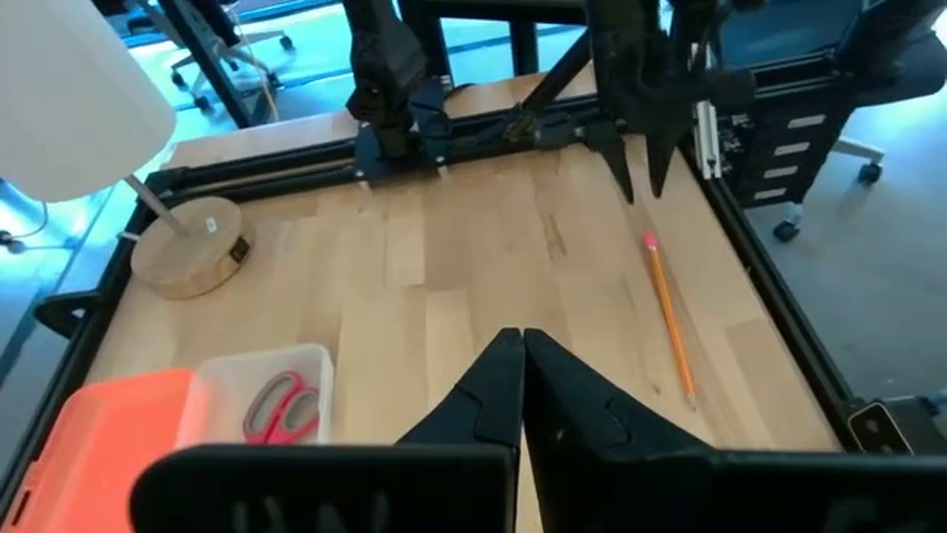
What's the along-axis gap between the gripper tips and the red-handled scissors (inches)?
approx. 10.7 inches
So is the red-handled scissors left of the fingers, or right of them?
left
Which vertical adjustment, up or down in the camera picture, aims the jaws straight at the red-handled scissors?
down
